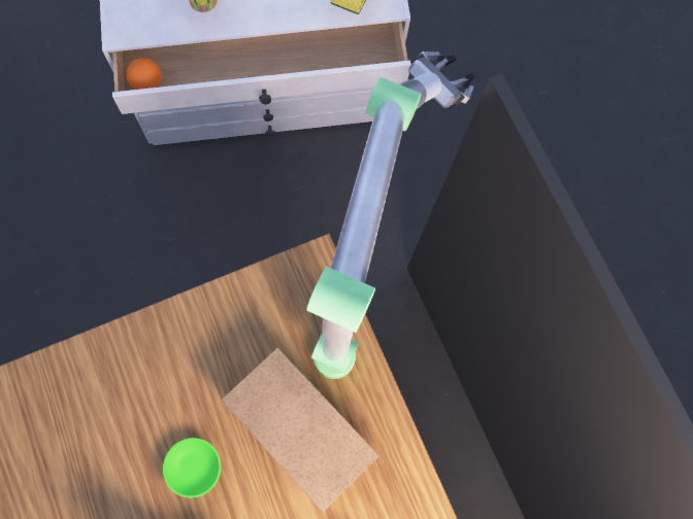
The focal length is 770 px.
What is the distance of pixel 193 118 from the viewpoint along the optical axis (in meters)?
2.057

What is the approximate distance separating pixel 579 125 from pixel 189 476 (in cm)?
152.9

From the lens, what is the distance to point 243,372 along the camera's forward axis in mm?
1383

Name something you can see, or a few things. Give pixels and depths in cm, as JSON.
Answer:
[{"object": "box", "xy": [300, 428], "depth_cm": 128.1}, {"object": "bowl", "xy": [192, 468], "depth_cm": 133.1}]

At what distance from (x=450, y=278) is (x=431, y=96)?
0.631m

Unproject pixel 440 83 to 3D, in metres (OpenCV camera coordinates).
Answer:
(0.147, -0.274, 1.208)

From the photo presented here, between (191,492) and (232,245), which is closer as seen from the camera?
(191,492)

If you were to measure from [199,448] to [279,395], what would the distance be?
0.591 ft

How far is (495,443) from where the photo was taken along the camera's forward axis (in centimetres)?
193.7

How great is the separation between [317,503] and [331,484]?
3.7cm

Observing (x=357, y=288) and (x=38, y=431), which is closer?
(x=357, y=288)

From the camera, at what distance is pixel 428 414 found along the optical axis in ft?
6.615

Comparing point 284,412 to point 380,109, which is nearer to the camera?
point 380,109

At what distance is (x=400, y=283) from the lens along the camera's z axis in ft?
6.917

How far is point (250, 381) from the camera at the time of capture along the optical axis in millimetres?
1299

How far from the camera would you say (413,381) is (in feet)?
6.685

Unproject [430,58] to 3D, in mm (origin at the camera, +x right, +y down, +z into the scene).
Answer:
(139, -334, 1285)

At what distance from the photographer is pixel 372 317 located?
6.824 ft
